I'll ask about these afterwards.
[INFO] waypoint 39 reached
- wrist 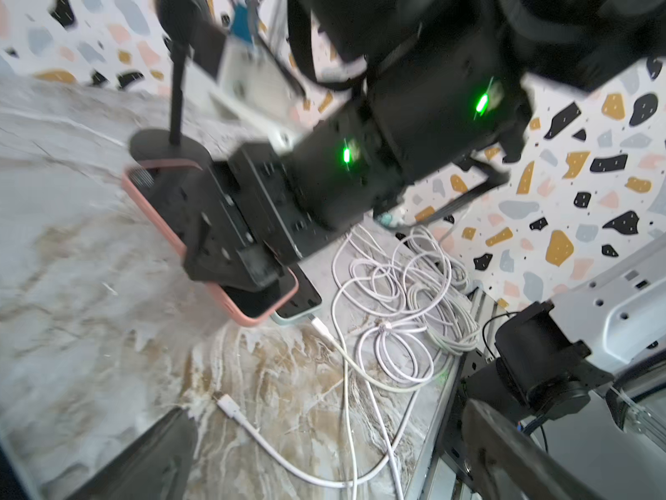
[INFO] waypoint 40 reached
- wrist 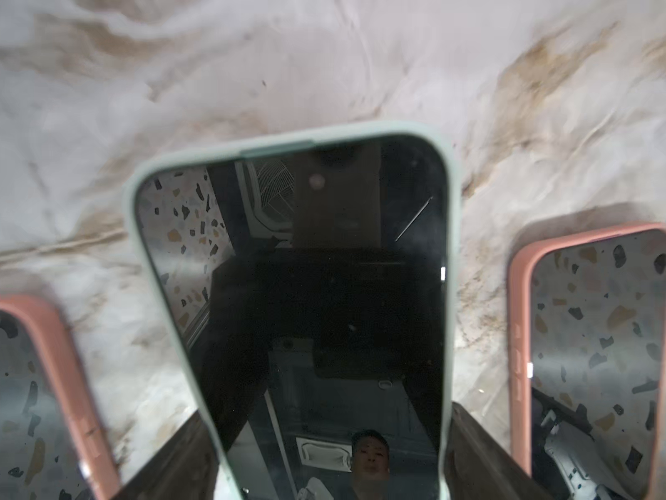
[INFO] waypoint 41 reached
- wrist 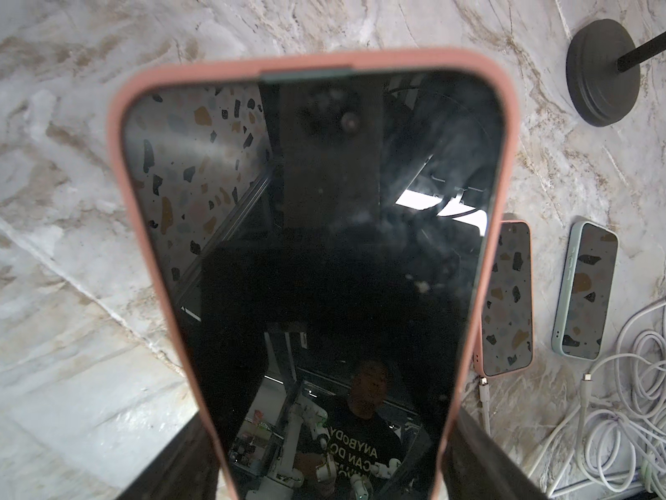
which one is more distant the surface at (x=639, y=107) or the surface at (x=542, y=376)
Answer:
surface at (x=639, y=107)
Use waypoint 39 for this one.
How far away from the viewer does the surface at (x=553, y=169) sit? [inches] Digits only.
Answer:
20.2
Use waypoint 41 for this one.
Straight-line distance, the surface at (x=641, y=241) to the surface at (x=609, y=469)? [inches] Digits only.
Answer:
11.1
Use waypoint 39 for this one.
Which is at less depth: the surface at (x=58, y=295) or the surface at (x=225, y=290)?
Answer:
surface at (x=225, y=290)
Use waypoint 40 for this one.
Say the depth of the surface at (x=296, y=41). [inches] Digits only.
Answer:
4.1
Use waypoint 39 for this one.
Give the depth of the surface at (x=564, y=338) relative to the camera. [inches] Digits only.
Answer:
10.2
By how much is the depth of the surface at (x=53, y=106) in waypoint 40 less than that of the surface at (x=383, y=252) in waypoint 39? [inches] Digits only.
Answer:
16.7
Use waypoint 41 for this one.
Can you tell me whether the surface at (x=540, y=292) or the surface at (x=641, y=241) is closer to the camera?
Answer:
surface at (x=540, y=292)
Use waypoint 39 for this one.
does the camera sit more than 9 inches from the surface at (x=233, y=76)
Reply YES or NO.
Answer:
NO
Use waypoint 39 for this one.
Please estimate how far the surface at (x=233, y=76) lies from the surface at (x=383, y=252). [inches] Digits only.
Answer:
15.8
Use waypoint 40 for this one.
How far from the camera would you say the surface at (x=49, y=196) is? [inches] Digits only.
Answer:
3.9
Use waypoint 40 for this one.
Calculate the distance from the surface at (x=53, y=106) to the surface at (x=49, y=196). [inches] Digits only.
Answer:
1.1
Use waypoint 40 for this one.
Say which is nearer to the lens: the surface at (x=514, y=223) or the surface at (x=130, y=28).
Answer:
surface at (x=130, y=28)
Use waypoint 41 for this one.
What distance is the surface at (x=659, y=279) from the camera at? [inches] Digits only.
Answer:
15.7
